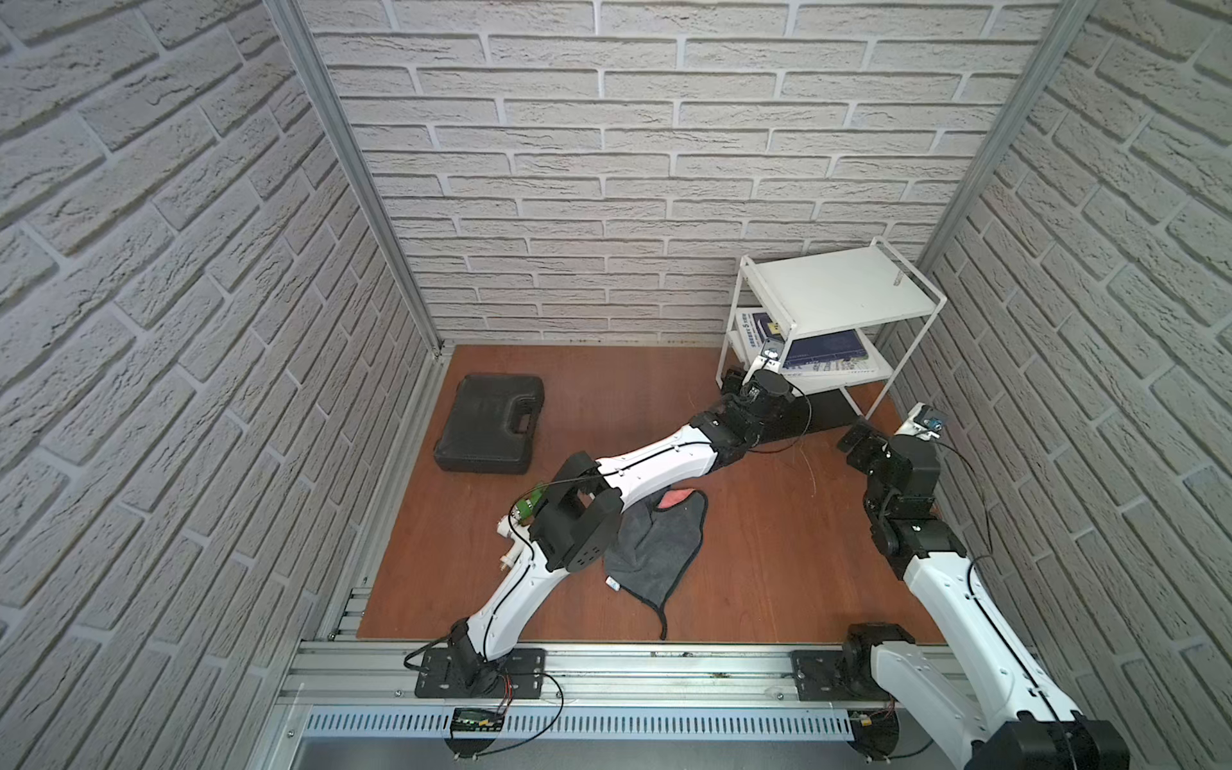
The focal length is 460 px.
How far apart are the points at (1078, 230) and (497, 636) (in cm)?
103.0
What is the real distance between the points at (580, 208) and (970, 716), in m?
0.993
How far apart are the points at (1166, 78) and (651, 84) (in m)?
0.686
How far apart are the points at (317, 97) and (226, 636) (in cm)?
84.4
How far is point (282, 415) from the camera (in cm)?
72.4
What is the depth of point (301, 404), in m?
0.764
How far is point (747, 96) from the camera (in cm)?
80.7
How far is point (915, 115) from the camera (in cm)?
83.4
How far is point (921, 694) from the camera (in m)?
0.550
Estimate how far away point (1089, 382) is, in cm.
68.2
